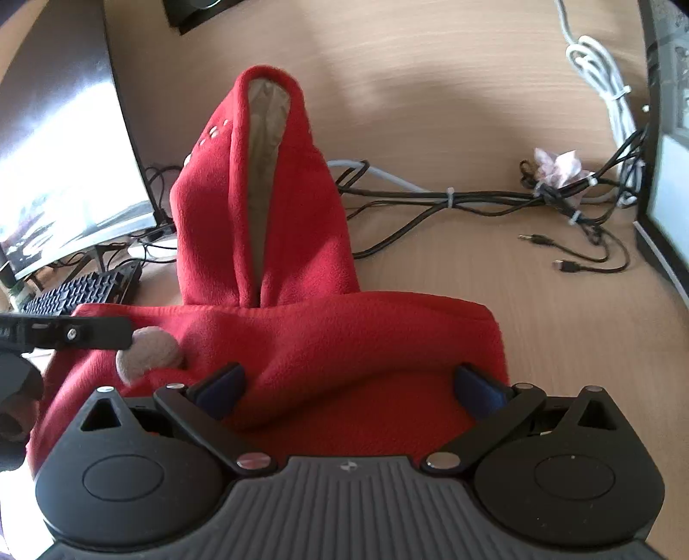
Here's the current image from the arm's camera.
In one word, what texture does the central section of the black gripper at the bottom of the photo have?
Ribbed
Check: pixel <579, 241> nearer than 0.2 metres to camera?
no
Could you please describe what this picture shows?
A black robotic gripper is positioned around a red fabric item with a pale pompom on a wooden surface, with a screen, a keyboard and bundled cables nearby.
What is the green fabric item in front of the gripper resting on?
The fabric item is red rather than green, and it is on a wooden surface.
How far from the camera would you say the crumpled paper at <557, 166> is? A rough figure will do.
0.26 metres
